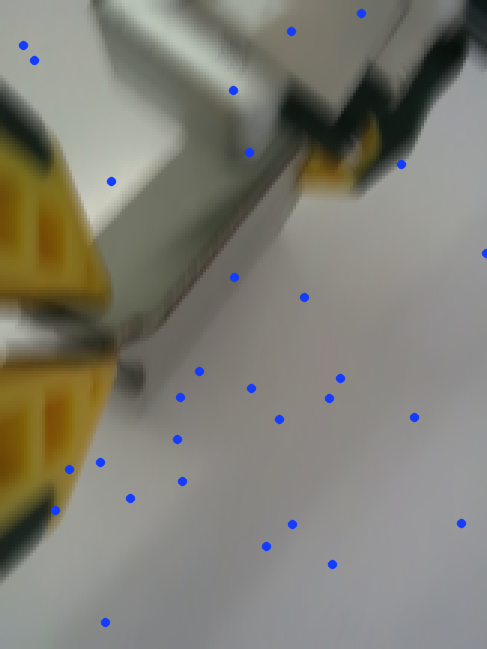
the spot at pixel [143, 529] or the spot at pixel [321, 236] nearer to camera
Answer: The spot at pixel [143, 529].
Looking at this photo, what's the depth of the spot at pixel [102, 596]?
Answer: Close to 18.6 centimeters.
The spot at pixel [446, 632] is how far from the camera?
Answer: Depth: 21.9 centimeters.
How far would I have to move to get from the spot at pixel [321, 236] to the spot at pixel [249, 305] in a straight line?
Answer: The distance is about 7.5 centimeters.
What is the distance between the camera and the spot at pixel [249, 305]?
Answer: The spot at pixel [249, 305] sits about 24.5 centimeters away.
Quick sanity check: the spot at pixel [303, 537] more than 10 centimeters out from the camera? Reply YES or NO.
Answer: YES
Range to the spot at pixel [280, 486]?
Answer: It's roughly 22.0 centimeters from the lens.
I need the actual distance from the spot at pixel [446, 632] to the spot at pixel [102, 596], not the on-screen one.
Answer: ~18.8 centimeters
